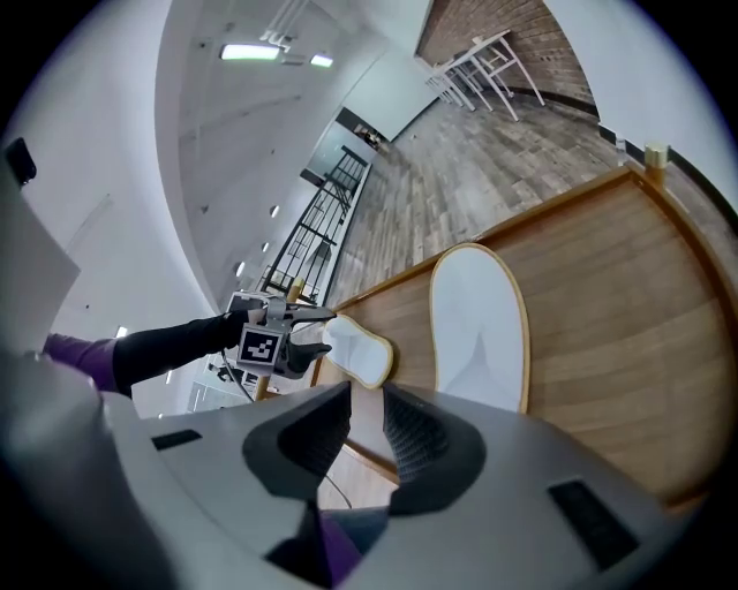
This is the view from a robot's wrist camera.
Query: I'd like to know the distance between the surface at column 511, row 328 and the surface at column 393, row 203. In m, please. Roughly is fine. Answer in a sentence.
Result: The distance is about 2.6 metres.
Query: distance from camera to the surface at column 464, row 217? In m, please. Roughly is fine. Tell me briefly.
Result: 1.1 metres or so.
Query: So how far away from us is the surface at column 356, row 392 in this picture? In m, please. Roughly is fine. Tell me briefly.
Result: Close to 0.3 metres.
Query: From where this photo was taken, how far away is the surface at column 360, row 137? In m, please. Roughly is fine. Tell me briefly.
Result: Around 4.8 metres.
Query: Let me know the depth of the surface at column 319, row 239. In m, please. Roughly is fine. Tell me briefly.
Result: Maybe 3.5 metres.
